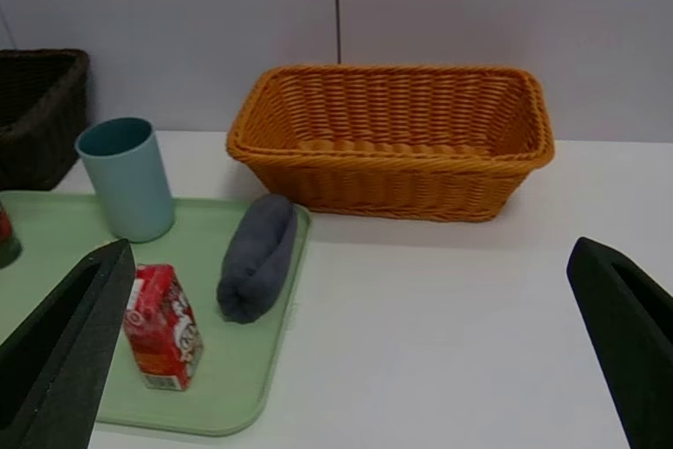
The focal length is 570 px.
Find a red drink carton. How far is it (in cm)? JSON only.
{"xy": [161, 331], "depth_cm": 38.1}
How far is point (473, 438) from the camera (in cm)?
38.2
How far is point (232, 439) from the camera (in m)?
0.394
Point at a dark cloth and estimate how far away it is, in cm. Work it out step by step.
Location: (258, 254)
Edge pixels: (228, 250), (288, 268)
Apparent size = sqrt((288 - 228)^2 + (268 - 250)^2) = 63 px
Physical size: about 5.1 cm
Distance = focal length * physical size / apparent size = 570 * 5.1 / 63 = 46.1 cm
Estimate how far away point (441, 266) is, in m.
0.507
